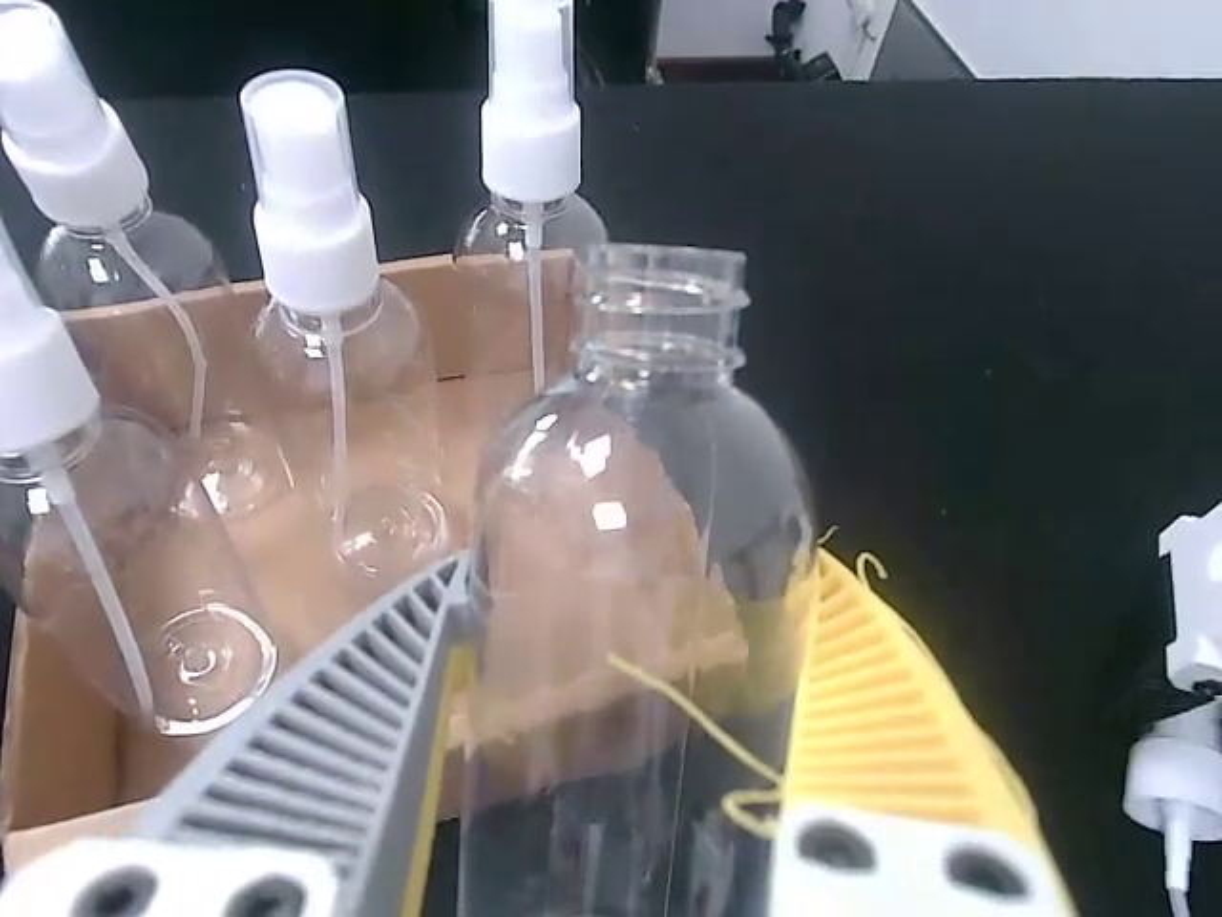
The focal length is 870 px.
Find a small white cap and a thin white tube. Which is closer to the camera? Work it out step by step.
Small white cap: pixel (312, 211), depth ≈ 16.1 cm
Thin white tube: pixel (117, 237), depth ≈ 20.1 cm
Depths: 16.1 < 20.1
Answer: small white cap
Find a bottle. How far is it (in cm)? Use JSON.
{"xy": [642, 549], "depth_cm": 9.8}
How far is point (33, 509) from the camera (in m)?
0.162
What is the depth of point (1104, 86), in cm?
54.4
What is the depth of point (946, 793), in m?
0.085
